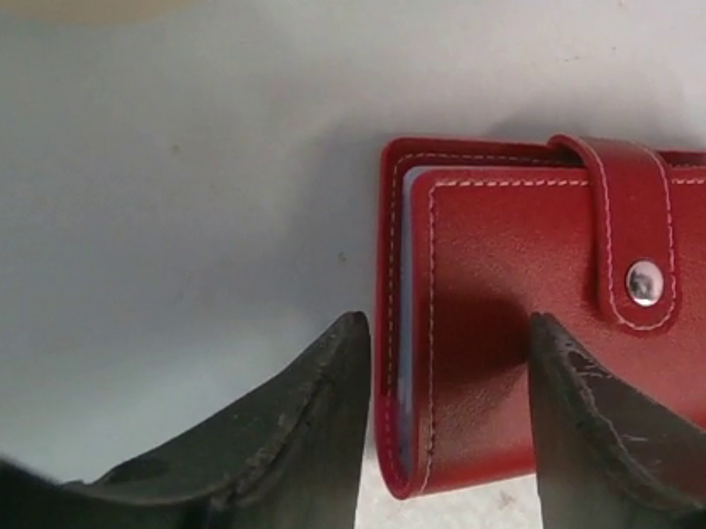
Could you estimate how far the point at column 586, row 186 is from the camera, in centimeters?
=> 15.1
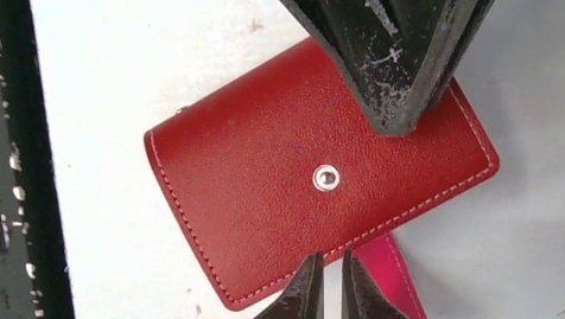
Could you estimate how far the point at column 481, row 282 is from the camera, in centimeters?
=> 19.9
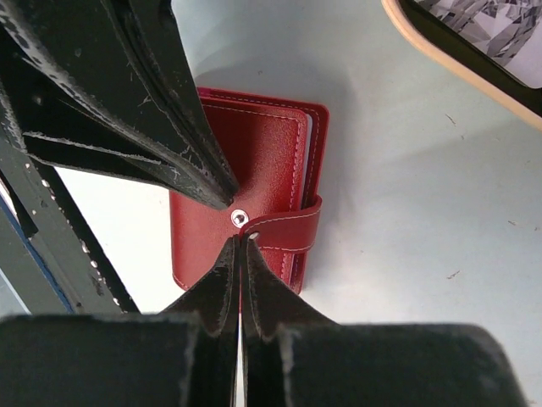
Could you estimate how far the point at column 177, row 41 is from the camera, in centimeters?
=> 10.3
